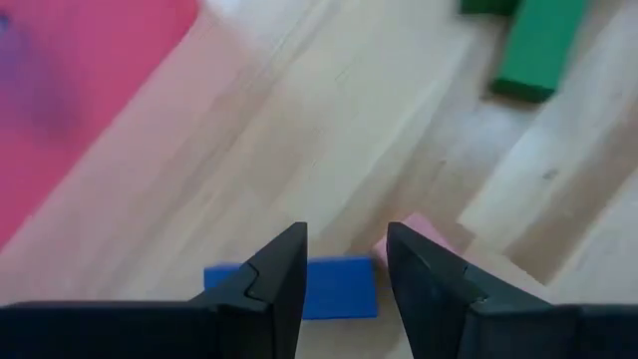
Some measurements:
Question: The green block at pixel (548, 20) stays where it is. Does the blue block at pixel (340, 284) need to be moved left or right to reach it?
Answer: right

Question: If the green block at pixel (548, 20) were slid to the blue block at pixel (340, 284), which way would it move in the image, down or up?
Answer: down

